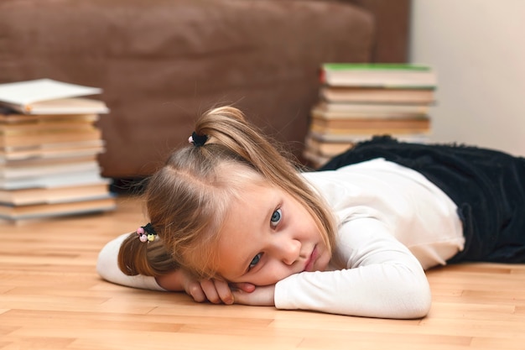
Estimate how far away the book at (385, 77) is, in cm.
286.7
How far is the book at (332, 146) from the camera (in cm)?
287.7
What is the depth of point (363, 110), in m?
2.89
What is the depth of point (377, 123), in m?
2.89
